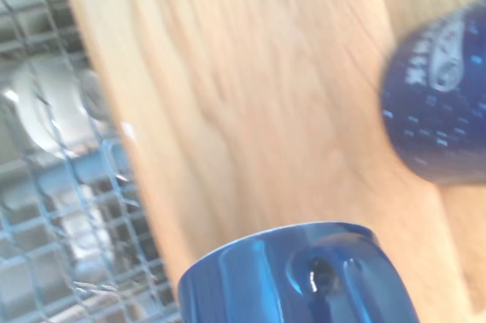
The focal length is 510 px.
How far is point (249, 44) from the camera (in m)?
0.253
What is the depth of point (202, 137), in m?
0.243
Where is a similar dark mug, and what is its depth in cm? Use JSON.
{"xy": [463, 109], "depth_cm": 21.8}
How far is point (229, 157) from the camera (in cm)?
24.9
